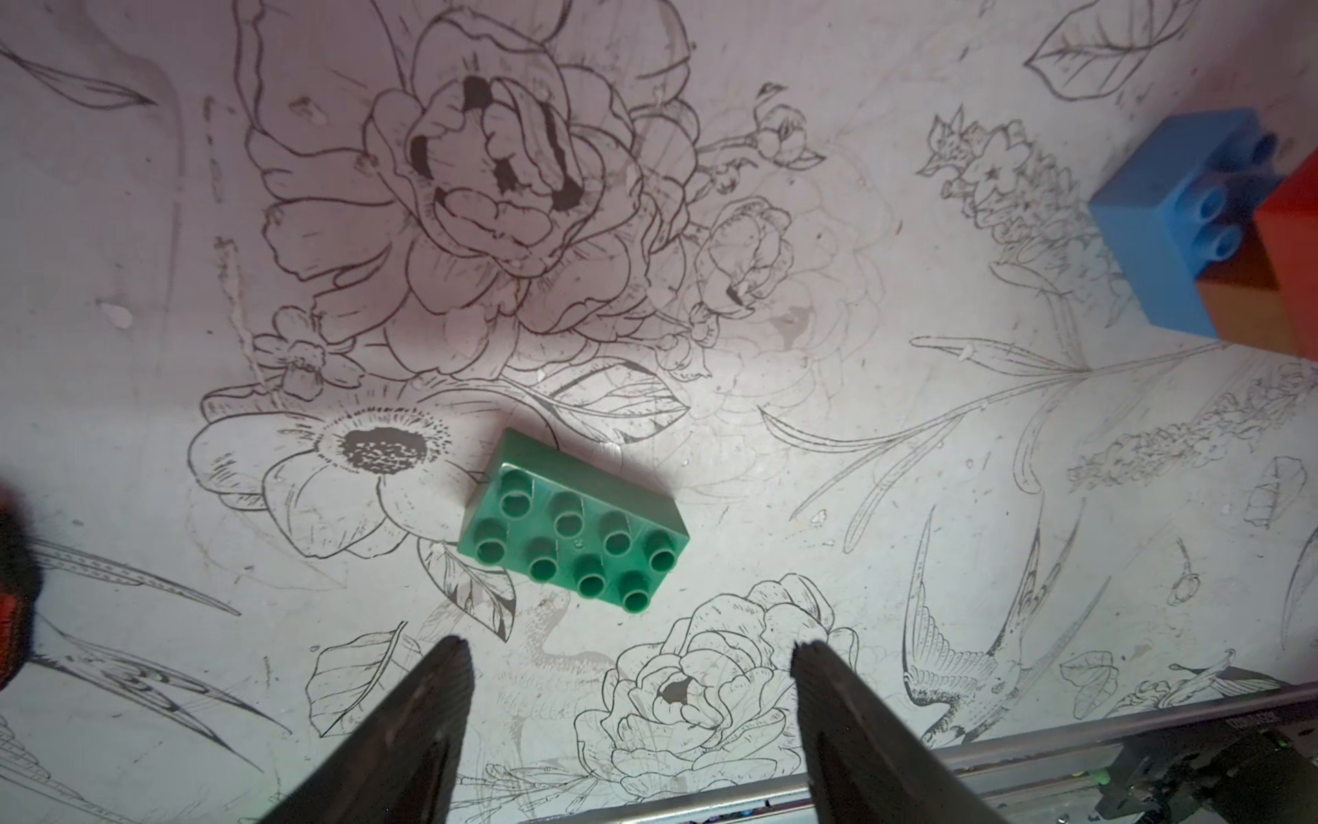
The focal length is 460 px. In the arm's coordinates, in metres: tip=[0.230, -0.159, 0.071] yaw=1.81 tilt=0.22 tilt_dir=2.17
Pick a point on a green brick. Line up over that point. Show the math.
Green brick: pixel (560, 522)
Spot straight below the gripper: (607, 526)
Gap right in the image: about -0.014 m
Gap up in the image: about 0.003 m
Image right, in the arm's axes = (cos(yaw), sin(yaw)) = (cos(1.81), sin(1.81)) = (-0.237, 0.972)
Image up, in the arm's axes = (-sin(yaw), cos(yaw)) = (-0.972, -0.237)
Move = gap right * image right + gap up * image up = -0.014 * (-0.237, 0.972) + 0.003 * (-0.972, -0.237) = (0.000, -0.014) m
New position = tip + move = (0.230, -0.159) + (0.000, -0.014) = (0.230, -0.173) m
Length of the move = sqrt(0.000^2 + (-0.014)^2) = 0.014 m
Lined up before moving (within 0.02 m)? 0.014 < 0.02, so yes
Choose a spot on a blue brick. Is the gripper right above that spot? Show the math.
Blue brick: pixel (1178, 201)
Spot straight below the gripper: (607, 526)
Gap right in the image: about 0.169 m
Gap up in the image: about 0.083 m
Image right, in the arm's axes = (cos(yaw), sin(yaw)) = (cos(1.81), sin(1.81)) = (-0.237, 0.972)
Image up, in the arm's axes = (-sin(yaw), cos(yaw)) = (-0.972, -0.237)
Move = gap right * image right + gap up * image up = 0.169 * (-0.237, 0.972) + 0.083 * (-0.972, -0.237) = (-0.121, 0.145) m
New position = tip + move = (0.230, -0.159) + (-0.121, 0.145) = (0.109, -0.014) m
Length of the move = sqrt((-0.121)^2 + 0.145^2) = 0.189 m
Lined up (within 0.02 m)? 0.189 >= 0.02, so no
